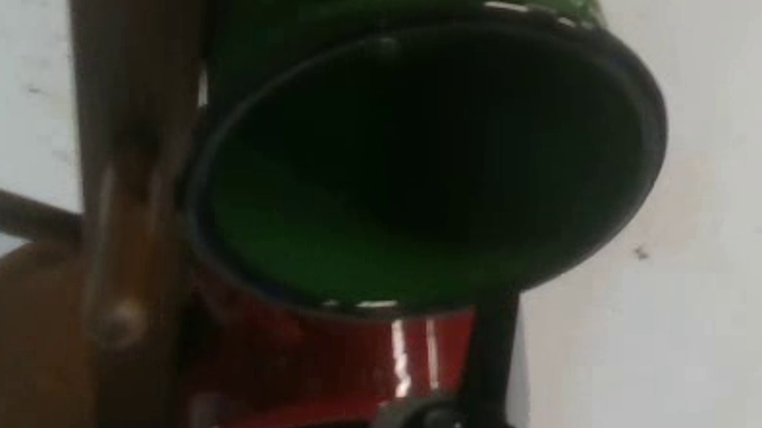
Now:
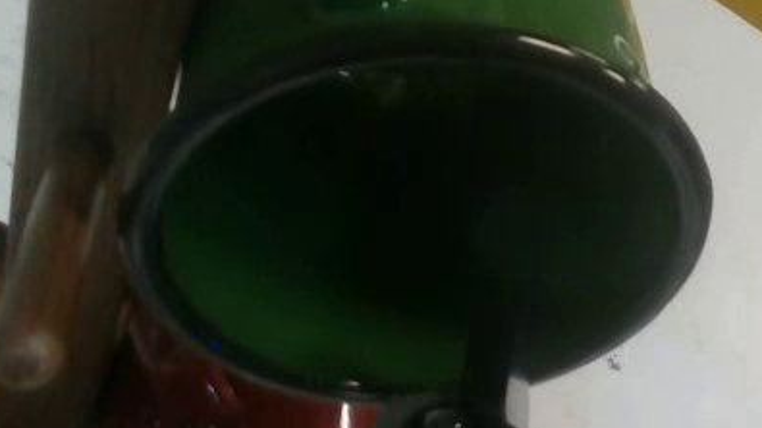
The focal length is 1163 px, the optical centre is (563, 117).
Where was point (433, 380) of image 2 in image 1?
[460, 293]
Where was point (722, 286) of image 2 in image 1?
[734, 168]
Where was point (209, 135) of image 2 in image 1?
[236, 122]
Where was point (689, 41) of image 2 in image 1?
out of view
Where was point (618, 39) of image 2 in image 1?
out of view
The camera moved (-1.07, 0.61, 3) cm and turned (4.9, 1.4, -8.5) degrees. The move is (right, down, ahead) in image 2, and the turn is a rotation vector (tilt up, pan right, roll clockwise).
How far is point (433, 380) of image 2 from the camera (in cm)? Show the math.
Same point in image 1: (460, 293)
Lens distortion: small
Without the rotation = (460, 293) rotated by (-4.9, -1.4, 8.5) degrees = (397, 377)
Disparity in x = 397 - 433 = -36 px
Pixels from centre = 397 - 563 = -166 px
Depth = (focal length · move right - pixels from centre · move ahead) / disparity = (1163 · (-1.07) - (-166) · 3) / (-36) = (-1244.41 - (-498)) / (-36) = -746.41 / (-36) = 20.7 cm
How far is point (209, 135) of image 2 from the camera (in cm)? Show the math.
Same point in image 1: (236, 122)
Lens distortion: small
Without the rotation = (236, 122) rotated by (-4.9, -1.4, 8.5) degrees = (200, 171)
Disparity in y = 171 - 135 = 36 px
Pixels from centre = 171 - 117 = 54 px
Depth = (focal length · move down - pixels from centre · move ahead) / disparity = (1163 · 0.61 - 54 · 3) / 36 = (709.43 - 162) / 36 = 547.43 / 36 = 15.2 cm
